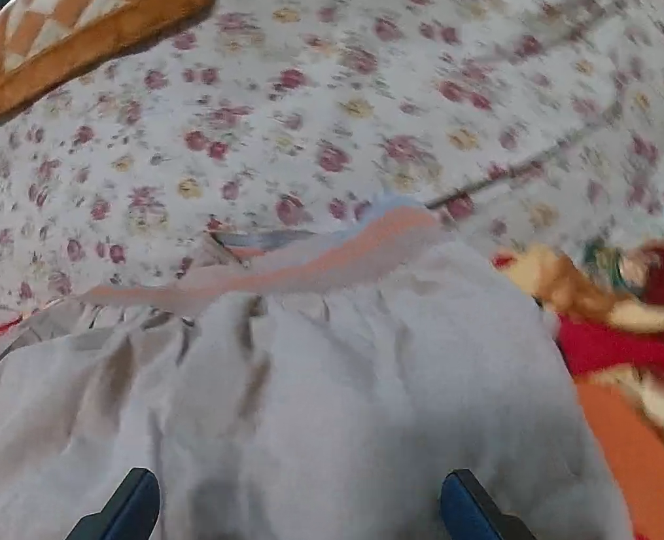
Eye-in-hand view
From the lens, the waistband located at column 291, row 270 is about 30 cm away.
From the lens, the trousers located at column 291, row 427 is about 14 cm away.
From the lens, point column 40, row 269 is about 41 cm away.
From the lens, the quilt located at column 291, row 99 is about 37 cm away.
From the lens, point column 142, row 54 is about 38 cm away.
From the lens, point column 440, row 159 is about 34 cm away.
